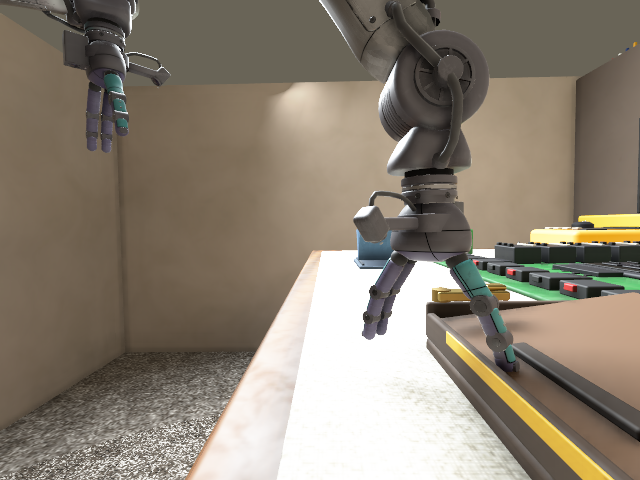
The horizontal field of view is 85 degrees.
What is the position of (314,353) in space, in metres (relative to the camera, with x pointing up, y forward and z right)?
(-0.106, 0.324, -0.005)

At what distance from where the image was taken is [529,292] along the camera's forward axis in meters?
0.546

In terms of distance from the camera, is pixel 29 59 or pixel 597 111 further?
pixel 597 111

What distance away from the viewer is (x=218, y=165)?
2320 millimetres

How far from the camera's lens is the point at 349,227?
7.612 feet

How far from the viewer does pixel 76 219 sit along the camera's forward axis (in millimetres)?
1943

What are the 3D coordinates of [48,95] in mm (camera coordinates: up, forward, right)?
(733, 1758, -1377)

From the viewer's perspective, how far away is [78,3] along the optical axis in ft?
1.148

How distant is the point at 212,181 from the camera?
7.630 ft

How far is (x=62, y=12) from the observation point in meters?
0.516

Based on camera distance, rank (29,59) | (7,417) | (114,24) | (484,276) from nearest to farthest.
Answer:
1. (114,24)
2. (484,276)
3. (7,417)
4. (29,59)

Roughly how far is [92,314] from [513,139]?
285.4 centimetres

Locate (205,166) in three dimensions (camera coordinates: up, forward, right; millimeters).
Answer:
(493, 2322, -767)

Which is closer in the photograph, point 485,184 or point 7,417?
point 7,417

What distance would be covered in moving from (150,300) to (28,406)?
86.1 centimetres

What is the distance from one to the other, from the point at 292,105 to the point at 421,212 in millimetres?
2251

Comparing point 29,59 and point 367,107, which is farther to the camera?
point 367,107

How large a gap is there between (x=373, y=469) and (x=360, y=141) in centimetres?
226.9

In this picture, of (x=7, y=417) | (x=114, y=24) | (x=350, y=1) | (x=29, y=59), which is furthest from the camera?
(x=29, y=59)

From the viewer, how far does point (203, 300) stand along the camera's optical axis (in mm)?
2364

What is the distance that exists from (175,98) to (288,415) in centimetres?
251.5

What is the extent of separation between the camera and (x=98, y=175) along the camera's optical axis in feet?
7.004

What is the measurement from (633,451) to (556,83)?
2.771 metres
